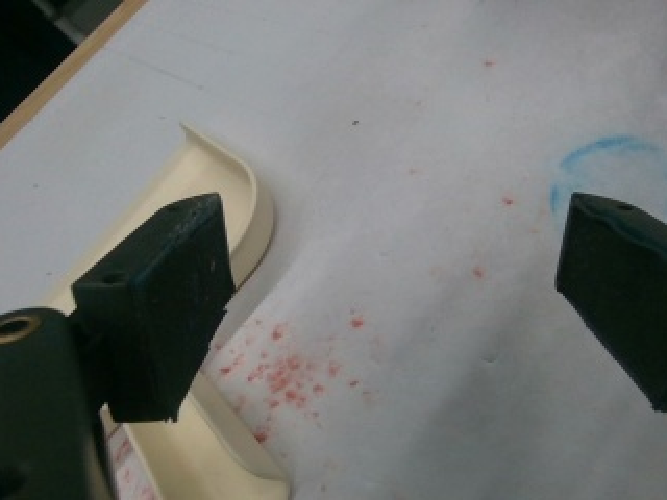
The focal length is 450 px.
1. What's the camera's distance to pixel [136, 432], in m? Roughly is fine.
~0.16m.
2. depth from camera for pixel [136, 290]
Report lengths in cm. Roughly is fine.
~7cm.
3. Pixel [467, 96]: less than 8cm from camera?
No.
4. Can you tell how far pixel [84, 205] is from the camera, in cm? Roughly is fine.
~27cm.
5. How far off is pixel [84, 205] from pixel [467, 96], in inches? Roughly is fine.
~9in.
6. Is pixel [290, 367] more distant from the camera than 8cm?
Yes.
